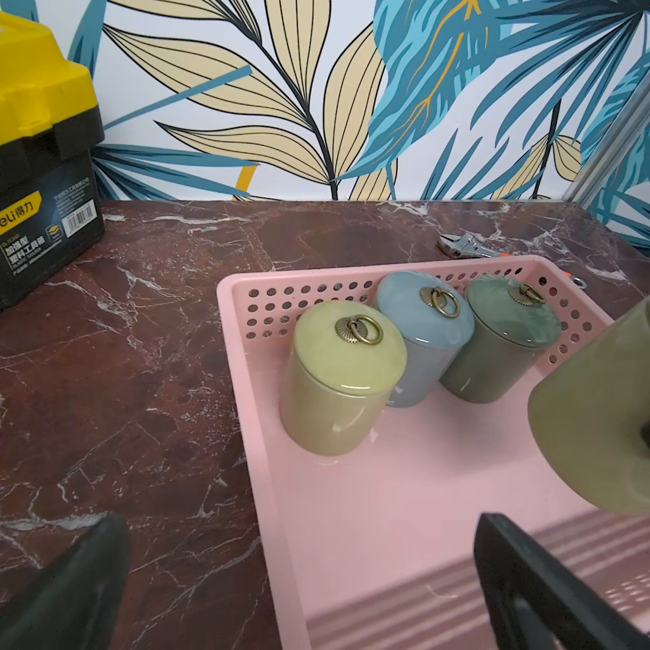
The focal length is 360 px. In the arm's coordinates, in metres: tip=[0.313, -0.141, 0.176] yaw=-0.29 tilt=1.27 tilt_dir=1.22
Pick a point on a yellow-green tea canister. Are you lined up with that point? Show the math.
Yellow-green tea canister: at (614, 395)
Spot straight below the gripper: (246, 633)
Gap right in the image ≈ 0.146 m
Gap up in the image ≈ 0.064 m
Image right, in the arm's axes = (cos(yaw), sin(yaw)) = (cos(-0.29), sin(-0.29)) = (0.958, -0.286)
Image up, in the arm's axes = (-sin(yaw), cos(yaw)) = (0.286, 0.958)
Move = gap right × image right + gap up × image up = 0.146 × (0.958, -0.286) + 0.064 × (0.286, 0.958) = (0.158, 0.020) m
Goal = tip + move = (0.313, -0.141) + (0.158, 0.020) = (0.471, -0.121) m
Length of the move = √(0.158² + 0.020²) = 0.159 m
Lined up (within 0.02 m)? 0.159 ≥ 0.02, so no
